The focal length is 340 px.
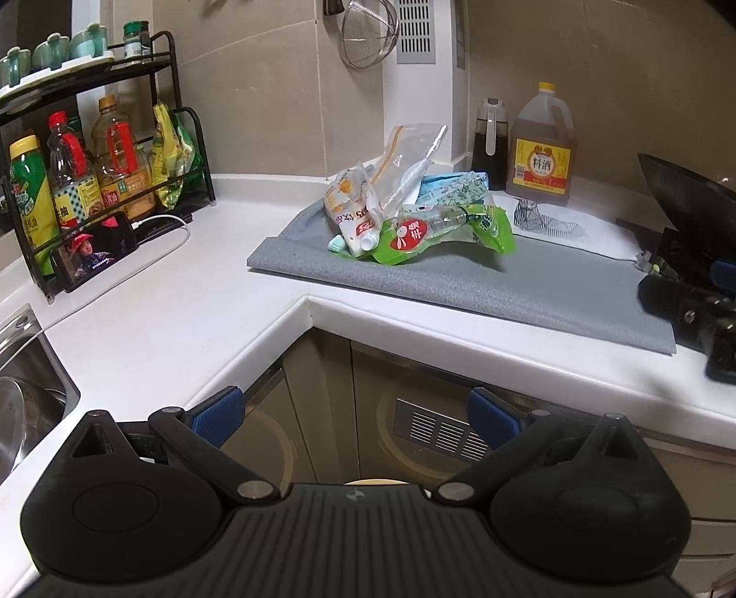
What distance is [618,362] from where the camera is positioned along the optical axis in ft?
0.839

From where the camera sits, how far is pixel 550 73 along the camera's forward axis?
0.537m

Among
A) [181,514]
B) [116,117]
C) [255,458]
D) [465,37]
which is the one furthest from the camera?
[465,37]

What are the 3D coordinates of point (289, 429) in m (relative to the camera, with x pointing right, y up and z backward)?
(-0.094, -0.157, -0.423)

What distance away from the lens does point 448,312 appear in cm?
33.3

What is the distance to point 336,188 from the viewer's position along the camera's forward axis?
0.485 metres

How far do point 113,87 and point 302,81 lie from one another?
50.2 centimetres

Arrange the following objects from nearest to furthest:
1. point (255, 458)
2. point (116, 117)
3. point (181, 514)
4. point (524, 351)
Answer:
point (181, 514), point (524, 351), point (255, 458), point (116, 117)

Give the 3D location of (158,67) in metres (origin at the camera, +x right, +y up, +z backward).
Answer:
(-0.441, 0.529, -0.505)

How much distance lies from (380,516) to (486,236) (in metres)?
0.358

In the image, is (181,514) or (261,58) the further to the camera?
(261,58)

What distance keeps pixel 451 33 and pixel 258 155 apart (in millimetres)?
451

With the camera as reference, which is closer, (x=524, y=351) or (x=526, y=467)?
(x=526, y=467)

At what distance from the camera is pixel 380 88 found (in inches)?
23.72

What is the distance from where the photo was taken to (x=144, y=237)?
1.768 ft

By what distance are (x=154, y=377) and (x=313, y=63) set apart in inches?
19.41

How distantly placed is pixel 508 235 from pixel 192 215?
1.958 ft

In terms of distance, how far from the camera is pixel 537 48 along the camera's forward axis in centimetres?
51.7

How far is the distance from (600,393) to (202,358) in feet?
1.198

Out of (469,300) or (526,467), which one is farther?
(469,300)

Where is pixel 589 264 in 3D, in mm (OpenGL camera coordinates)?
(307, 61, -383)

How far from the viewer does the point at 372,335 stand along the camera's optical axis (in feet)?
1.131

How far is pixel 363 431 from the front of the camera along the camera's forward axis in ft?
1.664
